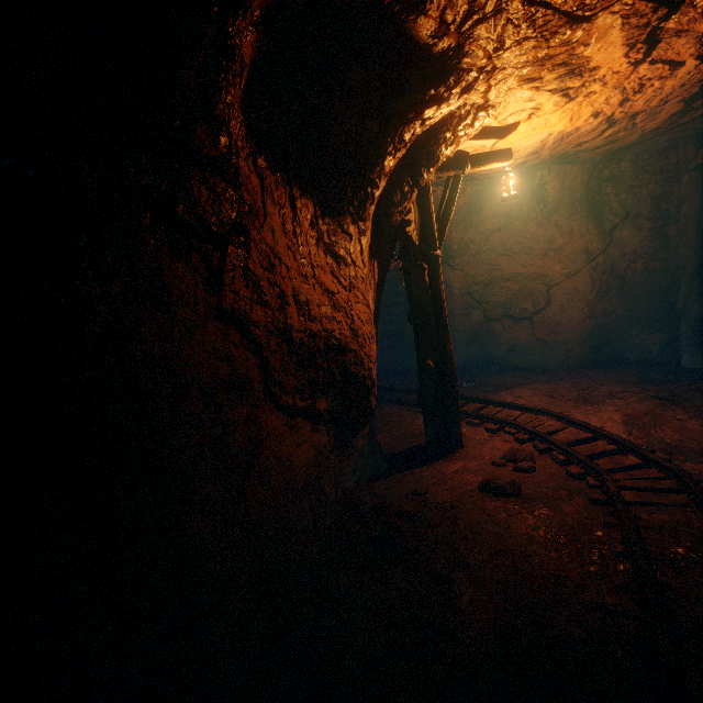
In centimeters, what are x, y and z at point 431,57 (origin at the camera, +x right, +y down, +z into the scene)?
(67, -246, 294)

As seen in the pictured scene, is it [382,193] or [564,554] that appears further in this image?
[382,193]

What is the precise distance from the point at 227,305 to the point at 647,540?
13.5 feet

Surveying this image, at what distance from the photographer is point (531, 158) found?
6.23 metres

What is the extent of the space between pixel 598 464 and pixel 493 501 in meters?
1.51

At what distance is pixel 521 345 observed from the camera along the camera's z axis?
30.4ft

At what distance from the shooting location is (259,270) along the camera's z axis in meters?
2.93

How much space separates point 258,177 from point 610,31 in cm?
342

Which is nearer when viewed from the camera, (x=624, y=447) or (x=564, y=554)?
(x=564, y=554)

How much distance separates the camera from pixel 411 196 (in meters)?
4.53

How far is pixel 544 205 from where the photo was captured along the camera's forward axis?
26.0ft

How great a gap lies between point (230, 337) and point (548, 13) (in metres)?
3.44

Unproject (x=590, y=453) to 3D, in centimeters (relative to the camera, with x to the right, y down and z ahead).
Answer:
(315, 134, 463)

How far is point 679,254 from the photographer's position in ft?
23.6

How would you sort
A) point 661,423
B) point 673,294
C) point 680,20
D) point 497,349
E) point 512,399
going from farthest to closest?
point 497,349 → point 673,294 → point 512,399 → point 661,423 → point 680,20

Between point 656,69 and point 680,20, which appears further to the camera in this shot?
point 656,69

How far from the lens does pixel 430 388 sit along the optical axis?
5.21m

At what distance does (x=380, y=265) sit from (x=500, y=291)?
560 cm

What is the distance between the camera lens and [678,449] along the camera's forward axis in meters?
4.62

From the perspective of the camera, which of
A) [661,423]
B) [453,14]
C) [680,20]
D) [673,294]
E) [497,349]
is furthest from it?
[497,349]

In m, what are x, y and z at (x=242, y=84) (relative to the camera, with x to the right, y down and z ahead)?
(-0.75, -1.85, 2.43)

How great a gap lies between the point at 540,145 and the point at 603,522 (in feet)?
17.8

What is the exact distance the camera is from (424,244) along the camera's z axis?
497 cm
